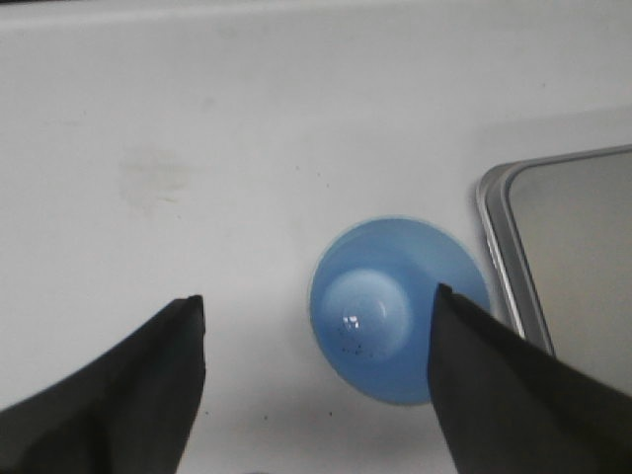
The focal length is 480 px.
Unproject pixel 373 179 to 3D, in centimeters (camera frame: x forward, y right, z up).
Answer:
(29.6, 3.5, 2.2)

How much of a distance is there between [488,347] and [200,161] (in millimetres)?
232

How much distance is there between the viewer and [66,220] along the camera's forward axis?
274 millimetres

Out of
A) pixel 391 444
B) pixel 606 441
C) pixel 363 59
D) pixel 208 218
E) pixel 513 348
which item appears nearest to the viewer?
pixel 606 441

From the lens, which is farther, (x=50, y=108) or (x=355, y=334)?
(x=50, y=108)

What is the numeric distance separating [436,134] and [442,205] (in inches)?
1.86

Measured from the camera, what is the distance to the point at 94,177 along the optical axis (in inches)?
11.09

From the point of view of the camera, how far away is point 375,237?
227mm

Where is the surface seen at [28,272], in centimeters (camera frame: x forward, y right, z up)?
(26.4, -15.6, -3.1)

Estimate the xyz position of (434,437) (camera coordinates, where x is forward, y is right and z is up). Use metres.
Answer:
(0.259, 0.062, -0.118)

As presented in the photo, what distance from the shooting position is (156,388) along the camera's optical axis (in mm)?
87

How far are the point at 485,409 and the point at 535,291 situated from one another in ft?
0.593

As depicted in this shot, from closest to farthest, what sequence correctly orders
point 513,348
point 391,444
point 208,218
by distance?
point 513,348, point 391,444, point 208,218

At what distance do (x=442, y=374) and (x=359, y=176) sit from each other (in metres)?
0.197

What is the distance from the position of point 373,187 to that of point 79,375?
23.2 centimetres

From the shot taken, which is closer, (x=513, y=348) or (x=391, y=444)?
(x=513, y=348)

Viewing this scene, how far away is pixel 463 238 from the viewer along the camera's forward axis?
290 mm

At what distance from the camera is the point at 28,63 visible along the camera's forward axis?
29.8cm

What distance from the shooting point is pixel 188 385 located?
0.103 metres

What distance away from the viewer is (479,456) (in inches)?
3.55

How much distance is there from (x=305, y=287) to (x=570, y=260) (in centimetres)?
14.1

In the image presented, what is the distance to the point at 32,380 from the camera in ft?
0.818

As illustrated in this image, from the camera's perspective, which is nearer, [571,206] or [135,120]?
[571,206]
